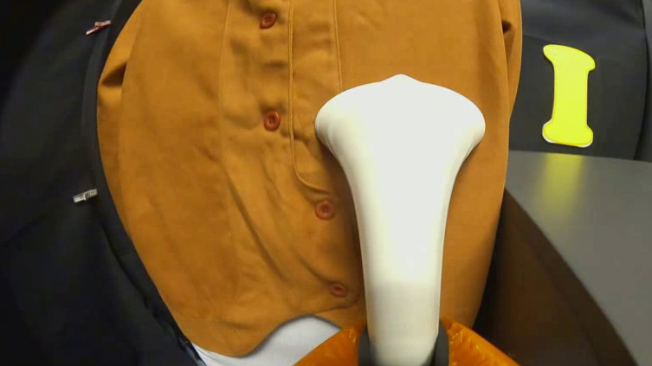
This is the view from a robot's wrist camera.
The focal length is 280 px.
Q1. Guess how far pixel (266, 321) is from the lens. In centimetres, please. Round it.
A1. About 24 cm from the camera.

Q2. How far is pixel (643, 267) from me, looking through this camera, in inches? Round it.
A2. It's 2 in away.

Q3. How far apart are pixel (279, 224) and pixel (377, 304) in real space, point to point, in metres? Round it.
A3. It's about 0.12 m.

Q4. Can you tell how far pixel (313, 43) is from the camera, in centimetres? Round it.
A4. Approximately 19 cm.

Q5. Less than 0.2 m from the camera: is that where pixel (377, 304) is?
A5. Yes

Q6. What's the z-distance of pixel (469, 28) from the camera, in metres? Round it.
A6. Somewhere near 0.15 m.

